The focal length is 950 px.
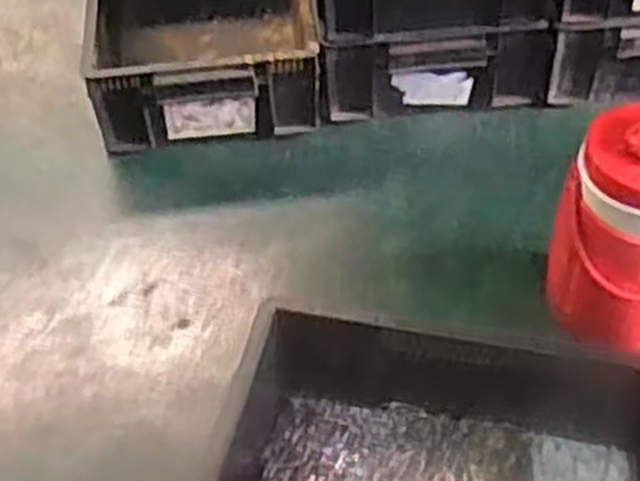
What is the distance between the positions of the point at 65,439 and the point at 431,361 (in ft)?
1.041

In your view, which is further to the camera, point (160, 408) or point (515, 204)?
point (515, 204)

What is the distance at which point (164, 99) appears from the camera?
40.88 inches

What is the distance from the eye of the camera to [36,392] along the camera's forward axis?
0.852 metres

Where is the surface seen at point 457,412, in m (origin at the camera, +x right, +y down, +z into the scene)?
(0.118, 0.148, 0.819)

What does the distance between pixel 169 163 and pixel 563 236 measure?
17.99 inches

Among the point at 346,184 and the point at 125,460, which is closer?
the point at 125,460

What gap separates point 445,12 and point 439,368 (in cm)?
39.6

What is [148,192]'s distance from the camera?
104.2 centimetres

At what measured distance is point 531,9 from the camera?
3.315 ft

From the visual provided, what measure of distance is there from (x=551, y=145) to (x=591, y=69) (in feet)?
0.377

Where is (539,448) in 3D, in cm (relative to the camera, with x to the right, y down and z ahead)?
(18.4, 17.4, 79.5)

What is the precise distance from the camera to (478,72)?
106.8 cm

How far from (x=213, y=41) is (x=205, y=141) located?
19.7 centimetres

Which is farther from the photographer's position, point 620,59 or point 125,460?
point 620,59

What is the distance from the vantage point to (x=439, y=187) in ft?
3.345

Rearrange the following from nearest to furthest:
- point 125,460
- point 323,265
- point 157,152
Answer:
point 125,460
point 323,265
point 157,152

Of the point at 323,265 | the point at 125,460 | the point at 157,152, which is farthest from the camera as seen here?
the point at 157,152

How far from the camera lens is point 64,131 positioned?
1.103m

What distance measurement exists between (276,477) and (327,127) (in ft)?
1.514

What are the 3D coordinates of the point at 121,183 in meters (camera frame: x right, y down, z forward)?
(-0.217, -0.062, 1.045)

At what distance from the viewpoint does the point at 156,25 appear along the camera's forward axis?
122.0 cm

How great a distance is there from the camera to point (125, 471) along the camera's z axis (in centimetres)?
79.2
